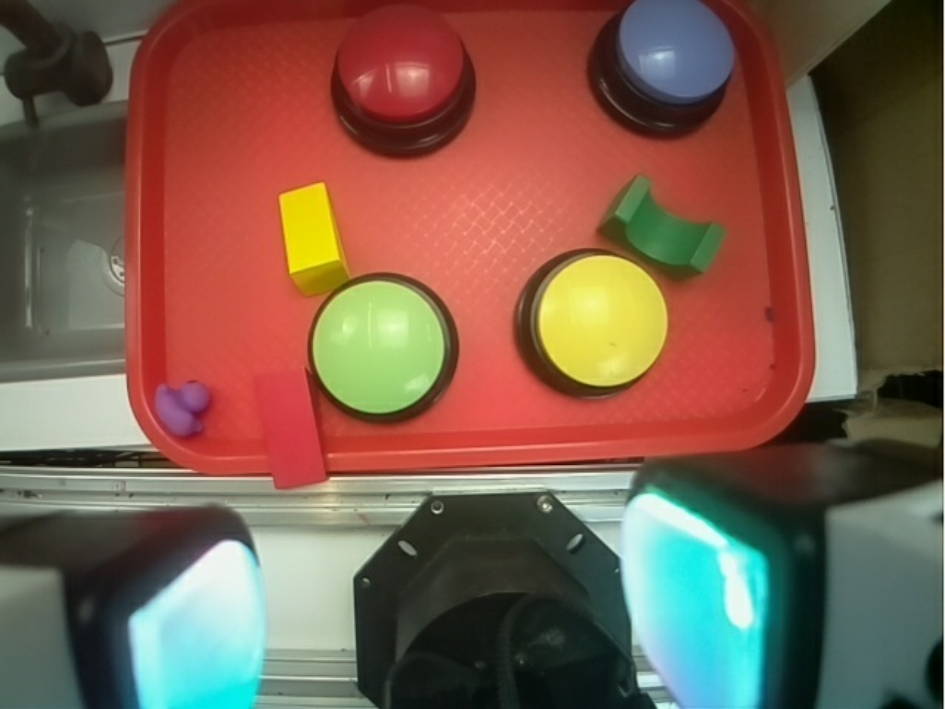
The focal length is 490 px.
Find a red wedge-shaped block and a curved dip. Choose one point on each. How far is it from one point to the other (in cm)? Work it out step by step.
Red wedge-shaped block: pixel (291, 430), depth ≈ 26.6 cm
Curved dip: pixel (663, 228), depth ≈ 27.8 cm
Offset in the image plane ≈ 24.0 cm
Depth offset = 27.8 − 26.6 = 1.2 cm
Straight-line distance = √(offset in the image plane² + depth offset²) = √(24.0² + 1.2²) = 24.0 cm
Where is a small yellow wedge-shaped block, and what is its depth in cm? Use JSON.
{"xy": [313, 238], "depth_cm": 27.3}
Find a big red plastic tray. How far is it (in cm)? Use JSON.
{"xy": [474, 442], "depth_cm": 28.5}
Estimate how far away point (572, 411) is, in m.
0.290
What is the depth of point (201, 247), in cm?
29.1
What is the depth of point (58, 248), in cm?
30.1
